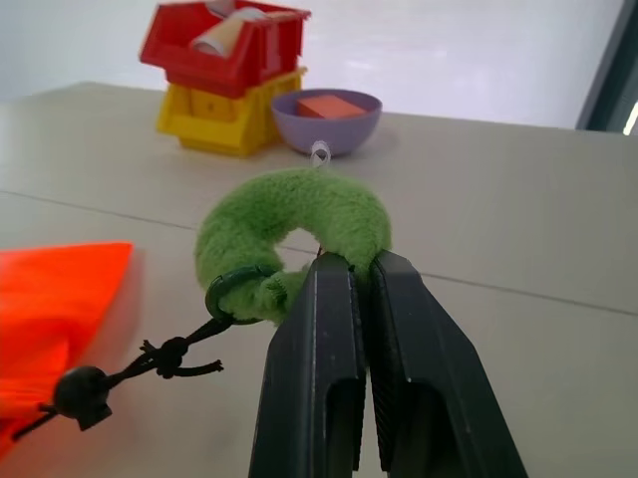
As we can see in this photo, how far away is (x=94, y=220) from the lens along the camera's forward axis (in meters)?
0.355

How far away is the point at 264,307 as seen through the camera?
0.311ft

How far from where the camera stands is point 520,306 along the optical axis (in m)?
0.253

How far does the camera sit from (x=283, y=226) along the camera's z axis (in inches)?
4.63

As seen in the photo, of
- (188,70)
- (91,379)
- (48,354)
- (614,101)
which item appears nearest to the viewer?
(91,379)

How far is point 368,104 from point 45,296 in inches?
16.25

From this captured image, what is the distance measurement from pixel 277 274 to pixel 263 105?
42.4cm

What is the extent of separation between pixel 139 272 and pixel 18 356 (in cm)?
10.1

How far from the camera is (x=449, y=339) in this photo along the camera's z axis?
66 mm

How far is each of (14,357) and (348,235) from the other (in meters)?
0.199

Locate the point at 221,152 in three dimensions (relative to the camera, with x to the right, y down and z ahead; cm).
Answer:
(-11.2, -10.5, 47.9)

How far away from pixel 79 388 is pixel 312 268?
108 mm

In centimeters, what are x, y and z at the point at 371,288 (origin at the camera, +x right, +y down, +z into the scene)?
(1.2, 1.0, 8.2)

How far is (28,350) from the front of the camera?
0.660 feet

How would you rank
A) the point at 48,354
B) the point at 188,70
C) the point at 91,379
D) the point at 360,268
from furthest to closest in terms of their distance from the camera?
the point at 188,70
the point at 48,354
the point at 91,379
the point at 360,268

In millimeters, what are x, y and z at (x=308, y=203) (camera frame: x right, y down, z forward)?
(-2, -10, 111)

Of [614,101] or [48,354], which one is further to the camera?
[614,101]

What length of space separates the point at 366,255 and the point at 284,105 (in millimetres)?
462

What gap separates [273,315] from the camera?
95mm

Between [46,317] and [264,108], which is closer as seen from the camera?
[46,317]

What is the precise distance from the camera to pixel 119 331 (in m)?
0.240

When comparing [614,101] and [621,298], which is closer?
[621,298]

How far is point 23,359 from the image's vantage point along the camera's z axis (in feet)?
0.647
